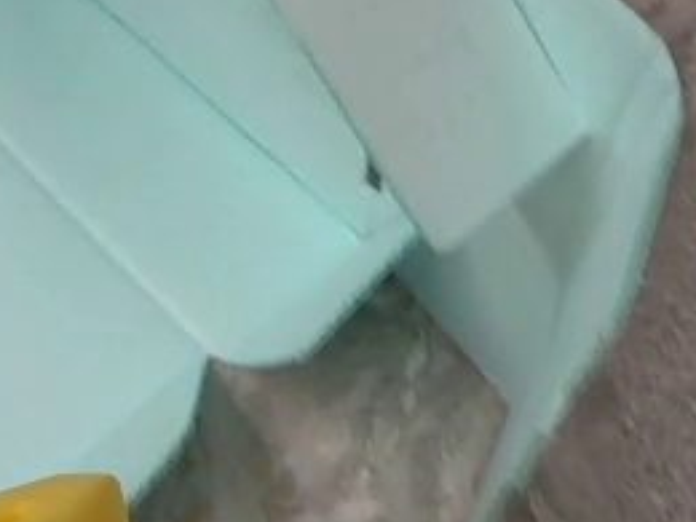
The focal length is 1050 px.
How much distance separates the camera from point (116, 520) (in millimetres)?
98

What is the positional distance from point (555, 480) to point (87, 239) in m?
0.107

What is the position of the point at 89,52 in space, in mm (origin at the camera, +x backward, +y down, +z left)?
(-247, -49, 60)

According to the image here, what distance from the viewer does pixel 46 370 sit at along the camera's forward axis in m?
0.212

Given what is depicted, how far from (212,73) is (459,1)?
0.360ft

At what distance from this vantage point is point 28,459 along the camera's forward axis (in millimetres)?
204

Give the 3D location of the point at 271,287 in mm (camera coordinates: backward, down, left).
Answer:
(-220, 5, 15)

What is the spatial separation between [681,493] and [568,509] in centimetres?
2.2

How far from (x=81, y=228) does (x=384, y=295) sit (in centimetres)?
6.5

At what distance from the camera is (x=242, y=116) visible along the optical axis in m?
0.234

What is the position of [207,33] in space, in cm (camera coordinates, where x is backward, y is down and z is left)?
(-22.8, -5.0, 3.1)

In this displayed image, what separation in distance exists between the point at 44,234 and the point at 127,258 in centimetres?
1.8

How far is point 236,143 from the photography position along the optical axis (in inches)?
9.31

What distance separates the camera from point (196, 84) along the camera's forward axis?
0.791ft

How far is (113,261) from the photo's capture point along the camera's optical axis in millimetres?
223

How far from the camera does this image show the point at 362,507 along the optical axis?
20.1cm

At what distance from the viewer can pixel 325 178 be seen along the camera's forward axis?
225 millimetres

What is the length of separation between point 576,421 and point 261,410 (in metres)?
0.062
